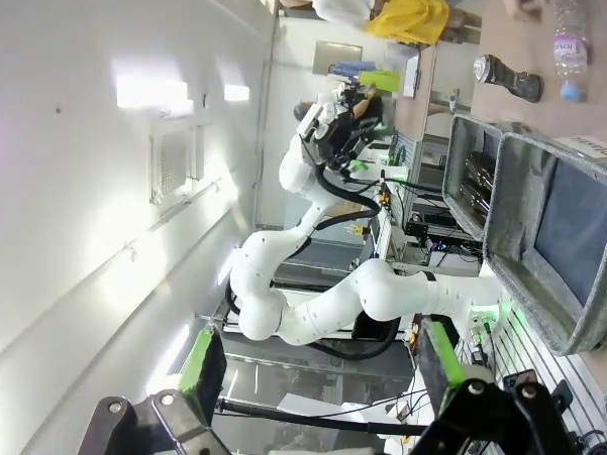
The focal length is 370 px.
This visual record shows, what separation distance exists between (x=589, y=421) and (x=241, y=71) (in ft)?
15.526

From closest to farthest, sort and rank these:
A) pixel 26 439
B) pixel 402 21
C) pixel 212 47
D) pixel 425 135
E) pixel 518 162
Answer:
1. pixel 518 162
2. pixel 26 439
3. pixel 402 21
4. pixel 425 135
5. pixel 212 47

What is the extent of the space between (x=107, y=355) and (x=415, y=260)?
2.384m

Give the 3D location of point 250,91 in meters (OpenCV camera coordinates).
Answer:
(-0.728, -1.881, 4.772)

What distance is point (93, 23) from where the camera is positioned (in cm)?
173.2

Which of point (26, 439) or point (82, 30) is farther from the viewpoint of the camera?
point (82, 30)

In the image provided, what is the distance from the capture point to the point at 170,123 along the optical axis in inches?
112.93

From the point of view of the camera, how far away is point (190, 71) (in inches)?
120.43

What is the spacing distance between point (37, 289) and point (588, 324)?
87.40 inches

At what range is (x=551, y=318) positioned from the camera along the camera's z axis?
387mm

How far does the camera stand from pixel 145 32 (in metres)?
2.276

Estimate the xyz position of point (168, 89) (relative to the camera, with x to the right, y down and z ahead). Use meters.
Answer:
(-1.127, -1.153, 2.752)

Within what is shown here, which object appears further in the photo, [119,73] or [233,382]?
[233,382]

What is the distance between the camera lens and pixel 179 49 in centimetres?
279.5

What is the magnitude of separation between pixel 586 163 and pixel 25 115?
2112mm

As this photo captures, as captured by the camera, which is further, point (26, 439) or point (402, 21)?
point (402, 21)

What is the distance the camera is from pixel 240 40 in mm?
4099

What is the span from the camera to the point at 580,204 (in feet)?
1.361

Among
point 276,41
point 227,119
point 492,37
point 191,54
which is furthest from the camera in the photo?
point 276,41

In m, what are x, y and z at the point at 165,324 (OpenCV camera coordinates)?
(-1.265, 0.876, 3.090)

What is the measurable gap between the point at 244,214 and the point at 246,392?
2549 mm

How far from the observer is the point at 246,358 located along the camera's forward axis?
12.316 feet

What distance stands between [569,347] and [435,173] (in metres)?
2.658
